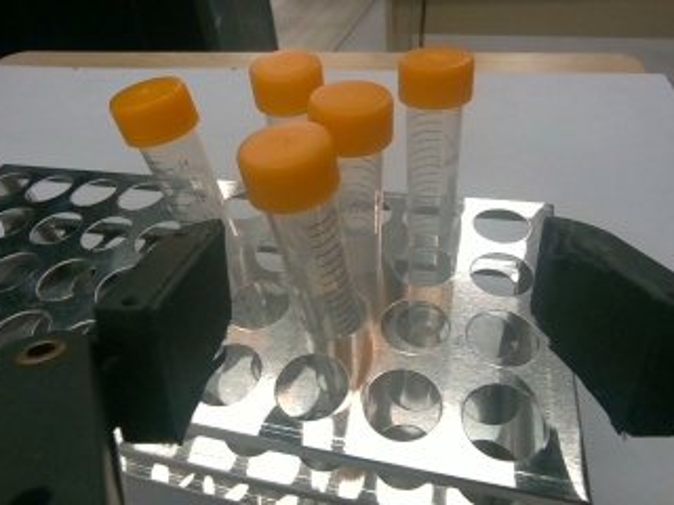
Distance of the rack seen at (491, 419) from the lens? 4.1 inches
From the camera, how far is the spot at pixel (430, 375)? 4.5 inches
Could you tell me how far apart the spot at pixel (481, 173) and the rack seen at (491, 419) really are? 9.0 inches
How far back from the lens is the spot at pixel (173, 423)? 2.9 inches
